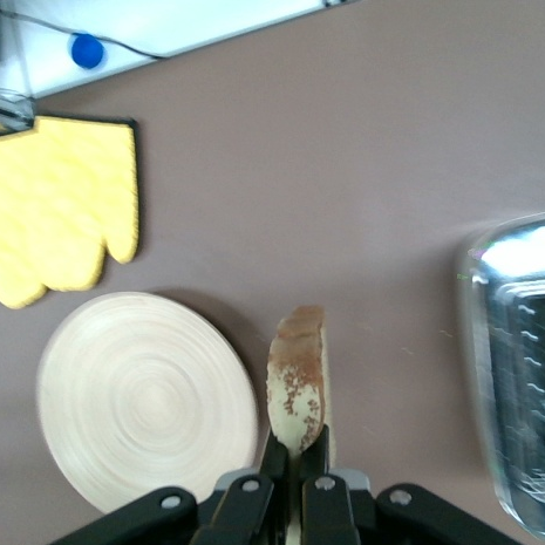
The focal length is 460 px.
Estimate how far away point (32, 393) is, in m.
0.646
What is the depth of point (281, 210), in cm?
55.0
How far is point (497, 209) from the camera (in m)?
0.498
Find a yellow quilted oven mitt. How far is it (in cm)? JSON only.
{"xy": [53, 188], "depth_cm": 59.6}
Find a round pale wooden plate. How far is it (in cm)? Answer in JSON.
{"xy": [147, 399], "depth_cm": 59.3}
